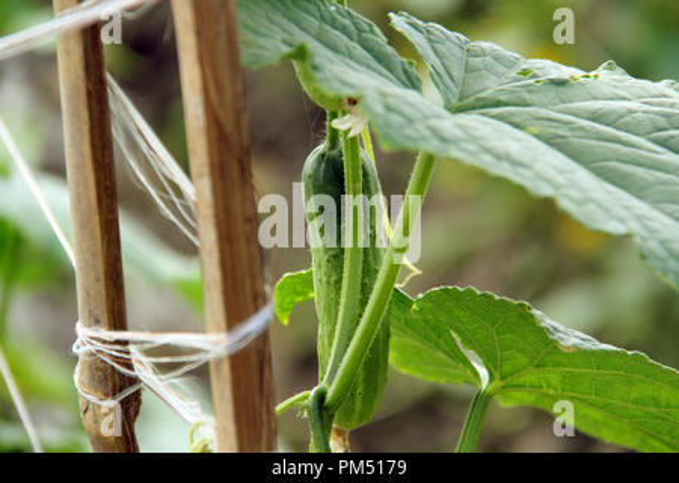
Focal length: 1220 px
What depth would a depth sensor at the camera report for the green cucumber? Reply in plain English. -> 51.9 cm.
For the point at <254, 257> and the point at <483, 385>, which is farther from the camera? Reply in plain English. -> The farther one is the point at <483, 385>.
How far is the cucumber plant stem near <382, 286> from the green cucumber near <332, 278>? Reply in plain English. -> approx 3.7 cm
